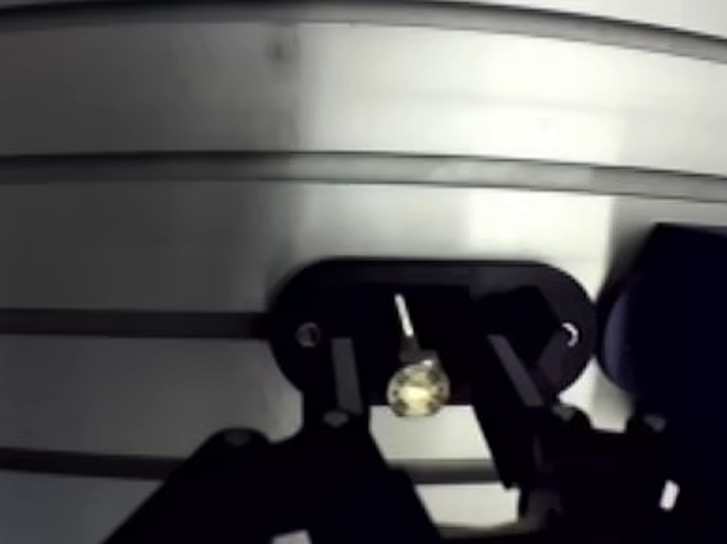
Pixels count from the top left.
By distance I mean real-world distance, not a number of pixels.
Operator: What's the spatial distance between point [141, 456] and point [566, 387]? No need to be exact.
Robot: 142 mm
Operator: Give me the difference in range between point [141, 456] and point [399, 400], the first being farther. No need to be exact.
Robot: 51 mm
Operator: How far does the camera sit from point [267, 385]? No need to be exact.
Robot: 226 mm
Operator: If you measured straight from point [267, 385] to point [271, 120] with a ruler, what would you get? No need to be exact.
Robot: 83 mm
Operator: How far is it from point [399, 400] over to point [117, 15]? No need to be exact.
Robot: 147 mm
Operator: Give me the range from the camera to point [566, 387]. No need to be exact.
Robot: 225 mm
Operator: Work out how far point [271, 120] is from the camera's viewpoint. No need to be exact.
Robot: 215 mm
